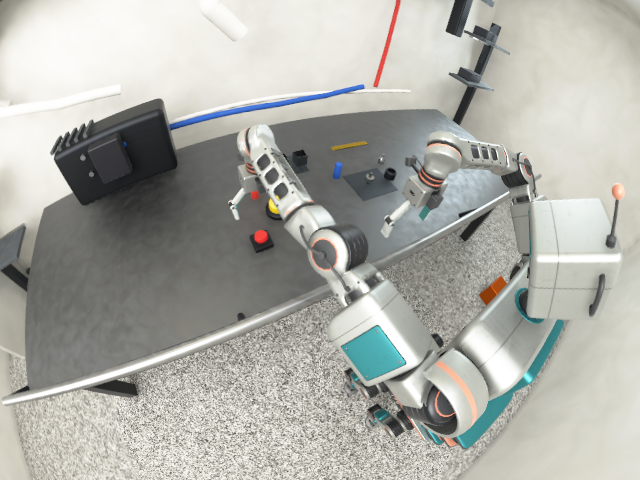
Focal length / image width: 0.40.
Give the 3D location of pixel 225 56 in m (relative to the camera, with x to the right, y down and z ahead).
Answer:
(-0.598, -1.161, 1.245)

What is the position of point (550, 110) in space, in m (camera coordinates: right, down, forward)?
(2.707, -1.521, 1.835)

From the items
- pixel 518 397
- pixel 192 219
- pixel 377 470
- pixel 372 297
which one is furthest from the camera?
pixel 518 397

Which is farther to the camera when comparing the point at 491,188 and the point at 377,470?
the point at 491,188

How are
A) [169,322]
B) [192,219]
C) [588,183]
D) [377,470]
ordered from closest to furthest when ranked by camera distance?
[169,322] < [192,219] < [377,470] < [588,183]

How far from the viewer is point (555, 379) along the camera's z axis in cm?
115.9

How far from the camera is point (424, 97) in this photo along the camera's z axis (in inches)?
93.35

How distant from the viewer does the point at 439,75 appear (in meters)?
2.176

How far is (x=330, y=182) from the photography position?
1176 millimetres

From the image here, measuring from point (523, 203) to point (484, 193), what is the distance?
0.869 m

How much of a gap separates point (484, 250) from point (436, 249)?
0.595 meters

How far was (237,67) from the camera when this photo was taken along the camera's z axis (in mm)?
1348

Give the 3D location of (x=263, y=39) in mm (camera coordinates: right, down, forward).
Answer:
(-366, -1298, 1265)

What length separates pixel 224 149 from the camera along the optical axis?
1250 millimetres

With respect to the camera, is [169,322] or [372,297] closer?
[372,297]

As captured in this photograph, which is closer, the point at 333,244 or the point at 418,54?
the point at 333,244

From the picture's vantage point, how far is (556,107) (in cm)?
174.5

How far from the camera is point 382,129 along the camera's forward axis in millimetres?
1569

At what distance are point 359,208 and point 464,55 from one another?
103.73 inches

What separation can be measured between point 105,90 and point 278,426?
6.655ft

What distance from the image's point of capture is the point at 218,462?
0.975 metres

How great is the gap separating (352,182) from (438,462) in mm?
1801

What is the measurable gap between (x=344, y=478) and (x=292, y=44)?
2753 mm
